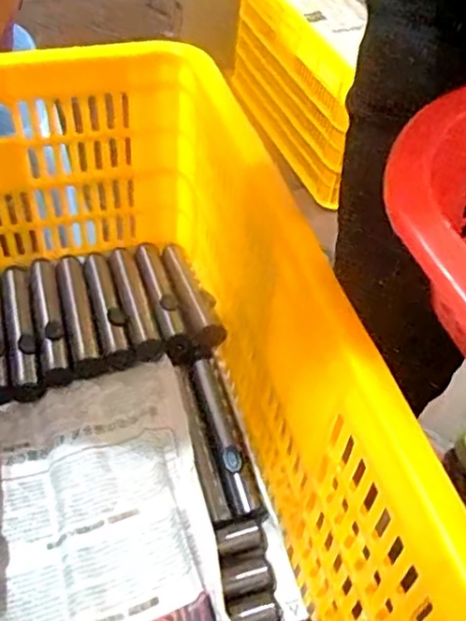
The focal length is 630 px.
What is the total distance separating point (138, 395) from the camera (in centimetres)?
53.5

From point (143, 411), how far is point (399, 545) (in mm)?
275

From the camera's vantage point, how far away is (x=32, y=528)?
469 mm

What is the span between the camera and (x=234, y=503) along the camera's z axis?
0.50m

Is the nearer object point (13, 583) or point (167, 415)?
point (13, 583)

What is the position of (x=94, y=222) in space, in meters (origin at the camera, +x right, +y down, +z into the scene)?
(-0.137, -0.088, 0.624)

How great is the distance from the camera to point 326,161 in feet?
4.27

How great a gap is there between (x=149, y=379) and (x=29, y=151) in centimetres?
22.3

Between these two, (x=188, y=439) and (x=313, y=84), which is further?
(x=313, y=84)

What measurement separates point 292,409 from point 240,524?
12.3 centimetres

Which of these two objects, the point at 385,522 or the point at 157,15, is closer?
the point at 385,522

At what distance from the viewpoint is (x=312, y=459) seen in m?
0.39

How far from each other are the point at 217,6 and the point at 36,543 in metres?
1.45

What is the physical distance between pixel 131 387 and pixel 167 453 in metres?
0.07

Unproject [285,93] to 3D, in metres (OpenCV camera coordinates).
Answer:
(0.117, -0.483, 1.413)

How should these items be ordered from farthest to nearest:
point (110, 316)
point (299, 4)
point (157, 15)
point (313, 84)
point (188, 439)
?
1. point (157, 15)
2. point (299, 4)
3. point (313, 84)
4. point (110, 316)
5. point (188, 439)

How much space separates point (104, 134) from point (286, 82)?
95.4cm

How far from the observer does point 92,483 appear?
1.600 feet

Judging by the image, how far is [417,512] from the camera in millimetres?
275

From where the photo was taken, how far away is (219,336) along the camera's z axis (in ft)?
1.87

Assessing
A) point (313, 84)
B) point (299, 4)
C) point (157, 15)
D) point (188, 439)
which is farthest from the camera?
point (157, 15)

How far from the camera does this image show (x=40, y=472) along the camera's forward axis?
0.50 m

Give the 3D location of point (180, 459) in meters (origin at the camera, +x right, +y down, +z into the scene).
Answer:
(-0.042, 0.117, 0.495)
